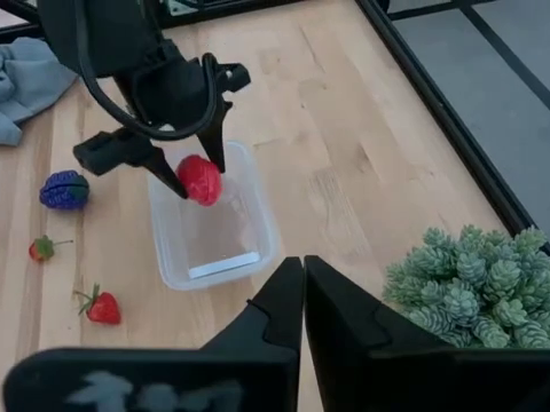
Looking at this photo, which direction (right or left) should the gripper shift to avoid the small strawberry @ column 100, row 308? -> right
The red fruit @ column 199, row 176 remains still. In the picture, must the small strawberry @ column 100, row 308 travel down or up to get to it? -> up
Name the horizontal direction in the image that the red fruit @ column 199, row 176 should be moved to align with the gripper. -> right
